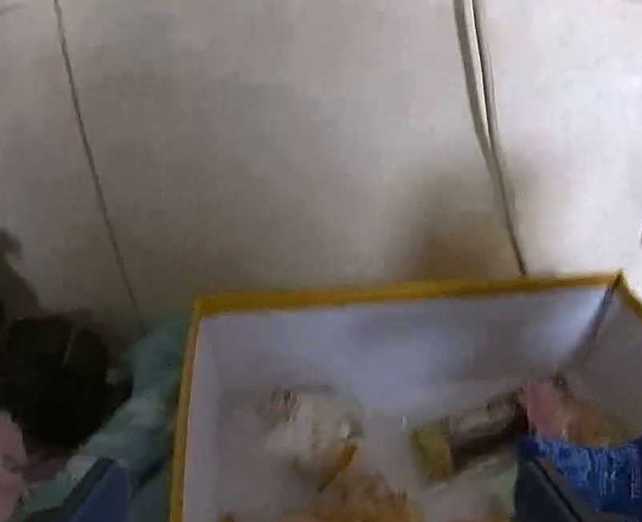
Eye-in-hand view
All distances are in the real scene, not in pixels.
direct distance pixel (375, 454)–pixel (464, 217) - 8 in
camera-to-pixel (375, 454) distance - 13 in
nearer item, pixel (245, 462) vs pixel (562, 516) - Pixel (562, 516)
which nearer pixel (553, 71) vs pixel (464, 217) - Pixel (553, 71)
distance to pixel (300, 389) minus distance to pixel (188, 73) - 3 in
